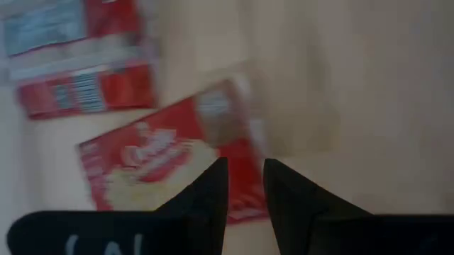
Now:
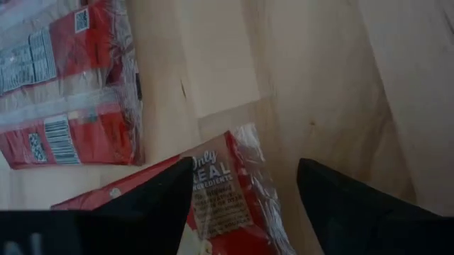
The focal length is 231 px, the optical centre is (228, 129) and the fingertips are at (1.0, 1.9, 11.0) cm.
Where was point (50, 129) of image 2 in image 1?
[77, 81]
